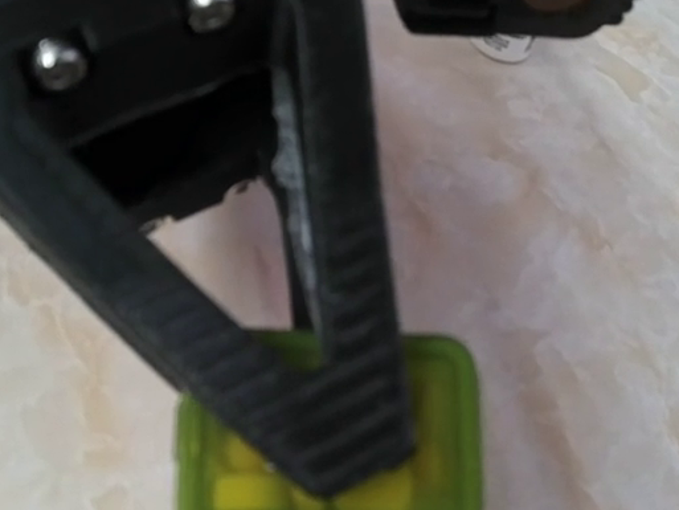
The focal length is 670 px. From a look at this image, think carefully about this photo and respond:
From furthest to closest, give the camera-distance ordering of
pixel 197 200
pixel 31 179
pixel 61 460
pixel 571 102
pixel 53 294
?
pixel 571 102 > pixel 53 294 > pixel 61 460 > pixel 197 200 > pixel 31 179

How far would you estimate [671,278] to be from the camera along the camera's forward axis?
26.2 cm

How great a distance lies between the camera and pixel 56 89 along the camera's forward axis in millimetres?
78

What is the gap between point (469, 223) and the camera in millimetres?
257

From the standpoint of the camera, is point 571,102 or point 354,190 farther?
point 571,102

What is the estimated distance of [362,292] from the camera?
81 millimetres

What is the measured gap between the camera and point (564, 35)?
0.150 m

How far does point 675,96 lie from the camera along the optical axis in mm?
336

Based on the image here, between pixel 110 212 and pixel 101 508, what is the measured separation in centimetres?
13.1

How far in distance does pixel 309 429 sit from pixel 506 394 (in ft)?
0.509

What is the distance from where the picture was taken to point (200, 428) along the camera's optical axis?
0.279 feet

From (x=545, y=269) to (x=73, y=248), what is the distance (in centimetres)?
20.9

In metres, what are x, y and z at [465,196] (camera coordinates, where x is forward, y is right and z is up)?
(0.264, 0.050, 0.023)

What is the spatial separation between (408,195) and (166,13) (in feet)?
0.612

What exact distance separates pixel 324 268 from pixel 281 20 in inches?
1.34

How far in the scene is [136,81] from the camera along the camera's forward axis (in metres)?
0.085

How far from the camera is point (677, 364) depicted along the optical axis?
23.8 centimetres

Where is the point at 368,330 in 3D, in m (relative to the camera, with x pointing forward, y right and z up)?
(0.081, 0.004, -0.009)

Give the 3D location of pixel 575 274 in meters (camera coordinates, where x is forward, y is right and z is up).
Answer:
(0.253, 0.091, -0.008)

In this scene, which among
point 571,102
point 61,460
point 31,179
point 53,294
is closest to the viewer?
point 31,179

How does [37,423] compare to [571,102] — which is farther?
[571,102]

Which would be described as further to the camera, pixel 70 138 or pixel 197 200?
pixel 197 200

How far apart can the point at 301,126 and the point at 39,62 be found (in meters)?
0.033
